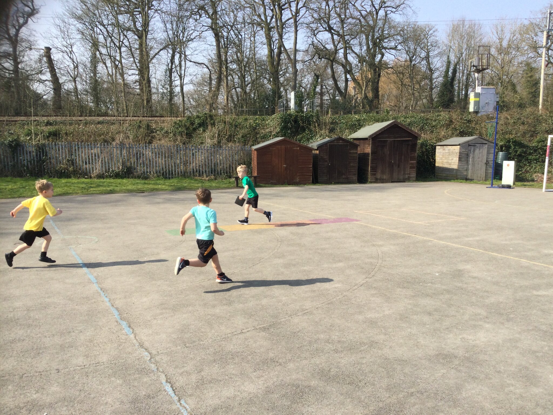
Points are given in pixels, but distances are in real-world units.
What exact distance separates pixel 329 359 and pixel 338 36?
4198 cm

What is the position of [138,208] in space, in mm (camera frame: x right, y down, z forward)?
(-4472, 22, 13227)

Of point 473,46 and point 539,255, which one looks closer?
point 539,255

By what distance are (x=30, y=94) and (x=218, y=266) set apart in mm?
4022

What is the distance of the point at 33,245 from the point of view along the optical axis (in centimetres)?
812

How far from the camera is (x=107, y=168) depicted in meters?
22.5

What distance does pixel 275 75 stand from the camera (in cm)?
3769

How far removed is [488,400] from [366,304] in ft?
6.82

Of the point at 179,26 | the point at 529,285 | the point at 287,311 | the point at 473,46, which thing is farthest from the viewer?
the point at 473,46

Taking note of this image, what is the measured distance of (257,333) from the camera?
4371 mm

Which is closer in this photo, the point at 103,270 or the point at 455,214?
the point at 103,270

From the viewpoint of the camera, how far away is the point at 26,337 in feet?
13.7

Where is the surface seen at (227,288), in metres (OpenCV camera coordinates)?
(-0.69, 1.14, 5.79)

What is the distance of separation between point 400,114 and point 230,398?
32905mm

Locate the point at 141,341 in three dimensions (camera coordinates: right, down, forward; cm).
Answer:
(-136, 136, 413)

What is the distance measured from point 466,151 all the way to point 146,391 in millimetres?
25824

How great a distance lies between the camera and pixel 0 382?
3334mm

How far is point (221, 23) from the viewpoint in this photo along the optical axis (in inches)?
1417

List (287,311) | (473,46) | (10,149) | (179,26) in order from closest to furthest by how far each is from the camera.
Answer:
(287,311) → (10,149) → (179,26) → (473,46)

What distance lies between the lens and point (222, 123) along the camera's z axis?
28281mm

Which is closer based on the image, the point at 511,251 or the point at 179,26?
the point at 511,251

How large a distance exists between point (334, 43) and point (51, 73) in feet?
140

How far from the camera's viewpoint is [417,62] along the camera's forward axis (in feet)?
150
